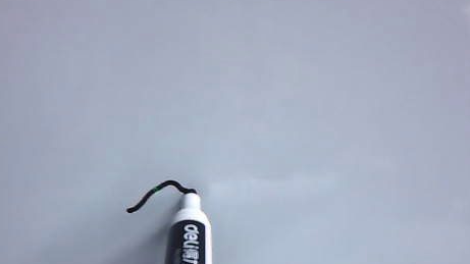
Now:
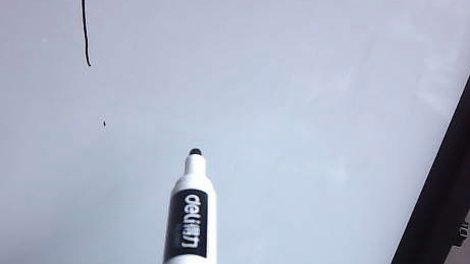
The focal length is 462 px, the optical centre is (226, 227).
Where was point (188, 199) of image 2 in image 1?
moved
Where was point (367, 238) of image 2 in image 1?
out of view
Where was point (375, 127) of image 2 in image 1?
out of view
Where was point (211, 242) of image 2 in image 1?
moved
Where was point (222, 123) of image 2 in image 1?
out of view
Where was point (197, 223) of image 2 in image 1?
moved
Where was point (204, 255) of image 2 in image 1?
moved
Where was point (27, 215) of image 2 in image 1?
out of view
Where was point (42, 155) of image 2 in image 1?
out of view
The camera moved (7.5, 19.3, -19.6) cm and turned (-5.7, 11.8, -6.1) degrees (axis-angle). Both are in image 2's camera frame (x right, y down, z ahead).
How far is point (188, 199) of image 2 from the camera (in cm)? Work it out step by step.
Match in image 1: it moved, so can't triangulate
Depth by eye ≈ 13.2 cm
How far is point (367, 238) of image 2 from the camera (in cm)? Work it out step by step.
Match in image 1: out of view, so can't triangulate
Depth by eye ≈ 42.1 cm
